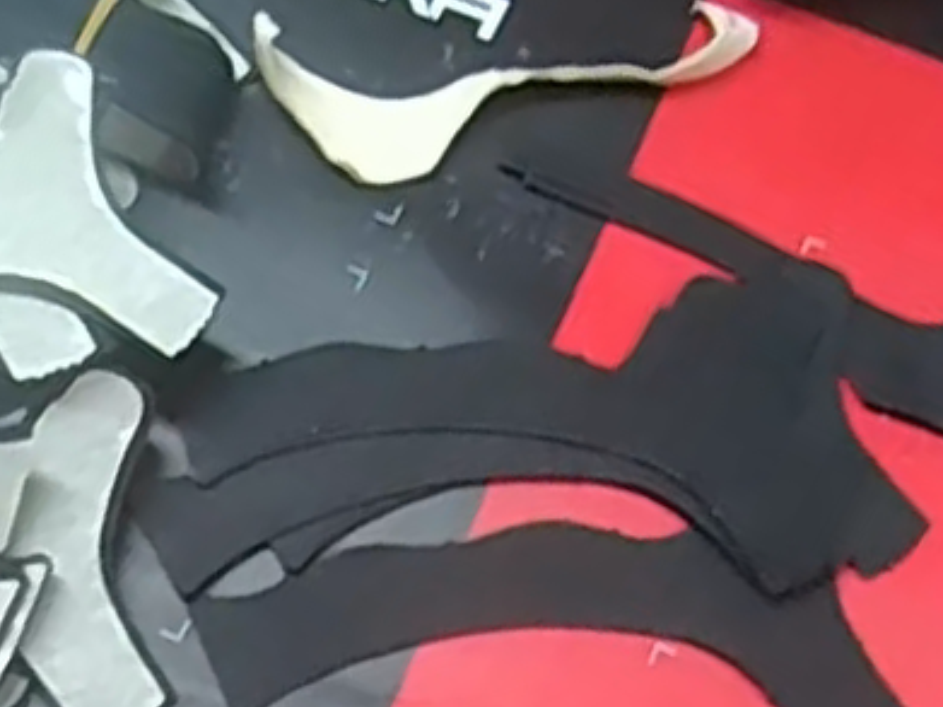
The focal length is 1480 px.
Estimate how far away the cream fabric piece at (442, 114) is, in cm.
46.7
